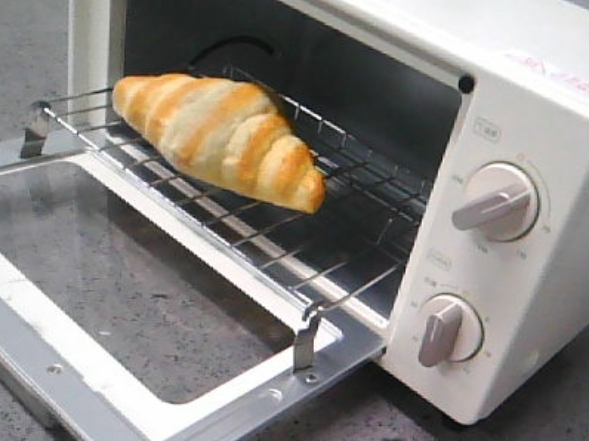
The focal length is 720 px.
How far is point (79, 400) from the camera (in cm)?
32.8
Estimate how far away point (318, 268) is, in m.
0.461
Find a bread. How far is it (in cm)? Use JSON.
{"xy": [221, 132], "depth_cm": 40.6}
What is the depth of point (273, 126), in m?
0.418
